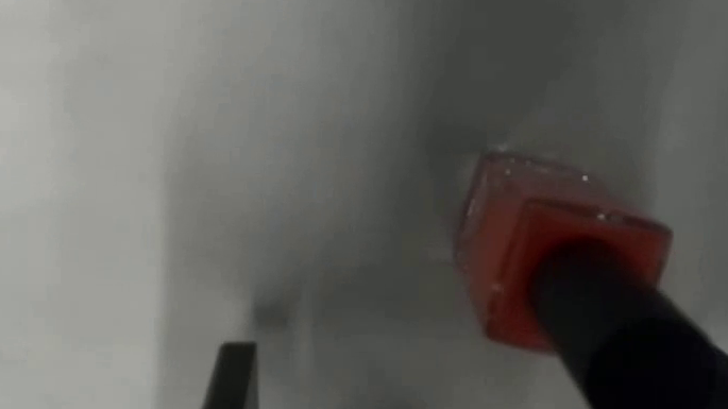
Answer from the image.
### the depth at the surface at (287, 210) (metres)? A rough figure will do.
0.18 m

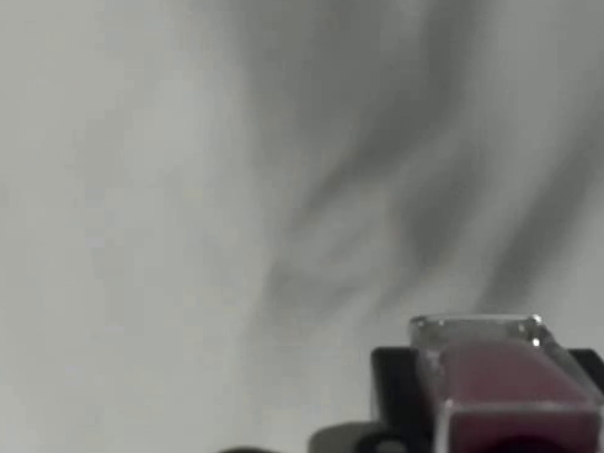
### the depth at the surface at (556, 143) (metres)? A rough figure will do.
0.21 m

